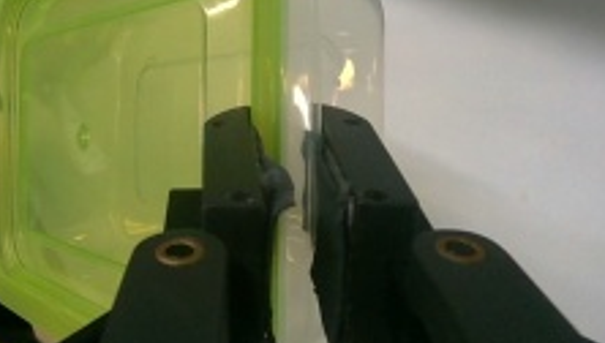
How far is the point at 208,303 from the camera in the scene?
63mm

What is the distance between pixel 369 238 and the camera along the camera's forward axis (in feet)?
0.256

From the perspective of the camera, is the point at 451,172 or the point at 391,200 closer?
the point at 391,200

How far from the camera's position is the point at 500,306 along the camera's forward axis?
64mm

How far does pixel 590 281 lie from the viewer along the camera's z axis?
16.8 cm

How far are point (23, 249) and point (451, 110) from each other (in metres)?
0.170

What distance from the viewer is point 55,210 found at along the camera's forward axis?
0.217 meters

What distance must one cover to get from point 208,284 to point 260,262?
13 mm

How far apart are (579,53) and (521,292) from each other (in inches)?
5.83

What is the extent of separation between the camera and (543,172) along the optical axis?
0.185 m

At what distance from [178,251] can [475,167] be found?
144 mm

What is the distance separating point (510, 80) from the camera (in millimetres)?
202

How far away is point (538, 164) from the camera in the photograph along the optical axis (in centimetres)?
18.7

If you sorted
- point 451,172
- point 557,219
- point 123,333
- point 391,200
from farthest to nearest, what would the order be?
point 451,172 > point 557,219 > point 391,200 > point 123,333

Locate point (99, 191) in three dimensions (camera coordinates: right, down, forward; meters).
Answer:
(-0.072, 0.007, 0.204)

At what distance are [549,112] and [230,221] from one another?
0.144 meters

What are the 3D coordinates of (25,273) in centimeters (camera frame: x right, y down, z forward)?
(-10.6, 4.0, 22.0)

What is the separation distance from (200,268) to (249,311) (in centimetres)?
1.4

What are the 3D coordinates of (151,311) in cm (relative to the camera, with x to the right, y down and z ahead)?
(-1.6, 1.5, 6.1)

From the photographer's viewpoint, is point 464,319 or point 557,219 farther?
point 557,219

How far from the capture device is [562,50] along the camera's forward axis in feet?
0.640

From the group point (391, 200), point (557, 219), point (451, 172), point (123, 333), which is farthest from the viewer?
point (451, 172)

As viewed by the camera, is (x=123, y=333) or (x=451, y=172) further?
(x=451, y=172)
